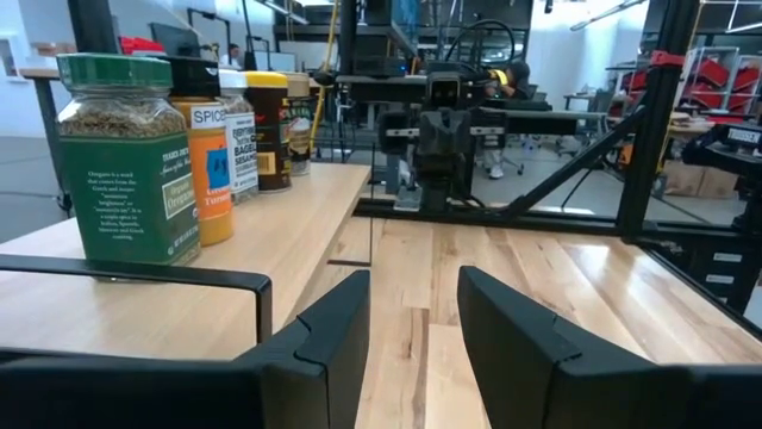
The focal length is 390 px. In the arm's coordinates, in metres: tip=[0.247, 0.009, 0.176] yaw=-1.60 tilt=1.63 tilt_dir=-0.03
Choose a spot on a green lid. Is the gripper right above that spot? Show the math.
Green lid: at (86, 69)
Spot straight below the gripper: below the image
Gap right in the image ≈ -0.139 m
Gap up in the image ≈ 0.074 m
Image right, in the arm's axes = (cos(yaw), sin(yaw)) = (cos(-1.60), sin(-1.60)) = (-0.029, -1.000)
Image up, in the arm's axes = (-sin(yaw), cos(yaw)) = (1.000, -0.029)
Move = gap right × image right + gap up × image up = -0.139 × (-0.029, -1.000) + 0.074 × (1.000, -0.029) = (0.078, 0.137) m
Target = tip + move = (0.247, 0.009) + (0.078, 0.137) = (0.325, 0.146) m
Distance to move = √(0.078² + 0.137²) = 0.158 m
Lined up (within 0.02 m)? 0.158 ≥ 0.02, so no
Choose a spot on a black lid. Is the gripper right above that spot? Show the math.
Black lid: at (194, 70)
Spot straight below the gripper: below the image
Gap right in the image ≈ -0.118 m
Gap up in the image ≈ 0.128 m
Image right, in the arm's axes = (cos(yaw), sin(yaw)) = (cos(-1.60), sin(-1.60)) = (-0.029, -1.000)
Image up, in the arm's axes = (-sin(yaw), cos(yaw)) = (1.000, -0.029)
Move = gap right × image right + gap up × image up = -0.118 × (-0.029, -1.000) + 0.128 × (1.000, -0.029) = (0.131, 0.114) m
Target = tip + move = (0.247, 0.009) + (0.131, 0.114) = (0.378, 0.123) m
Distance to move = √(0.131² + 0.114²) = 0.174 m
Lined up (within 0.02 m)? 0.174 ≥ 0.02, so no
